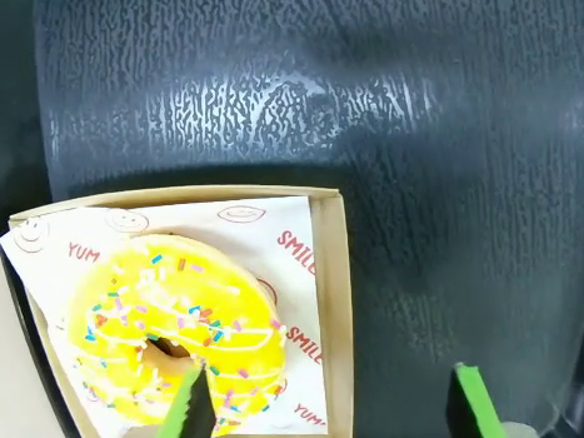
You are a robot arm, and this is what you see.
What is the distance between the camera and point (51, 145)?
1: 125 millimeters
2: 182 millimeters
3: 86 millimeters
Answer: 2: 182 millimeters
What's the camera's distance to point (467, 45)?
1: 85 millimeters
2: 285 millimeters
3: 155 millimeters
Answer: 3: 155 millimeters
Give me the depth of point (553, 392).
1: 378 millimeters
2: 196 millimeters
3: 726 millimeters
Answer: 2: 196 millimeters
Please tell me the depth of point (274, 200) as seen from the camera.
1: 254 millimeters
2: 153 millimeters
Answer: 2: 153 millimeters
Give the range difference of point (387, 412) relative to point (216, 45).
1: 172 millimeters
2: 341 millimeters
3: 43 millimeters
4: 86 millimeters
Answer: 3: 43 millimeters
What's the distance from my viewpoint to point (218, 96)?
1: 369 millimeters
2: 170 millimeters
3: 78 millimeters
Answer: 2: 170 millimeters
